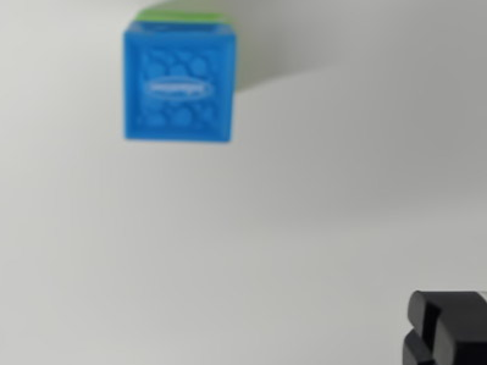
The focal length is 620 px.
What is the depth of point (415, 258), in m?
0.439
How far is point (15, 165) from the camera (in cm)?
42.5
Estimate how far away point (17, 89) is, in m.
0.410
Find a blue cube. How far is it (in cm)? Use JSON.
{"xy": [180, 62], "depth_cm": 29.5}
